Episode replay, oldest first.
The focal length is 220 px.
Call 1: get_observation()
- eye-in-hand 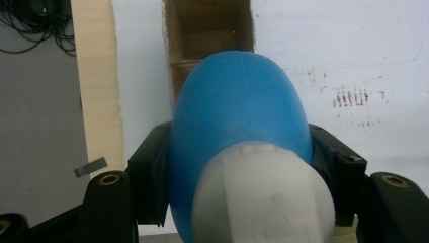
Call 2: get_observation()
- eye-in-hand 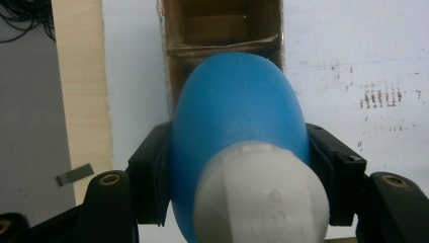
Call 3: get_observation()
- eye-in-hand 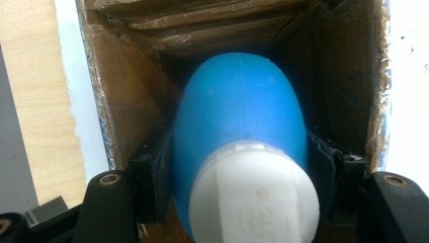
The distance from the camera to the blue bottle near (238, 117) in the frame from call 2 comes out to 0.078 m.
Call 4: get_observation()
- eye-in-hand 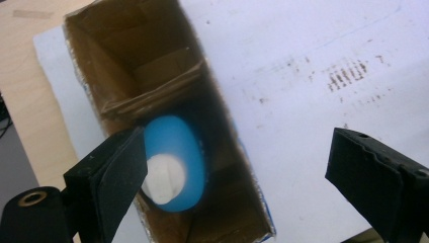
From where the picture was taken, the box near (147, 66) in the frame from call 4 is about 0.351 m away.
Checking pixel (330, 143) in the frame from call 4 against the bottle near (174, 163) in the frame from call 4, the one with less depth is the bottle near (174, 163) in the frame from call 4.
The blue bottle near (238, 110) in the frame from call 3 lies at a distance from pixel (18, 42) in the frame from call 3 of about 0.320 m.
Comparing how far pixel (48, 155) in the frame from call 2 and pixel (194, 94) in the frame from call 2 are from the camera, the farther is pixel (48, 155) in the frame from call 2.
